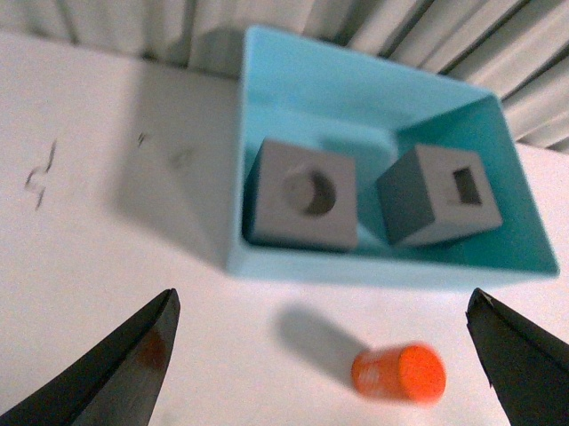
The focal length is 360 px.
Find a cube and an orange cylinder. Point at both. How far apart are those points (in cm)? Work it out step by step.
Cube: pixel (436, 193), depth ≈ 35.4 cm
Orange cylinder: pixel (404, 373), depth ≈ 26.3 cm
Gap across the image ≈ 15.4 cm
Depth gap = 35.4 - 26.3 = 9.1 cm
Distance = √(gap across the image² + depth gap²) = √(15.4² + 9.1²) = 17.9 cm
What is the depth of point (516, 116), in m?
0.503
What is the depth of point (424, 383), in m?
0.262
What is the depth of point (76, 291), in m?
0.297
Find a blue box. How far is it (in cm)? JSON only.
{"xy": [405, 113], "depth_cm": 45.2}
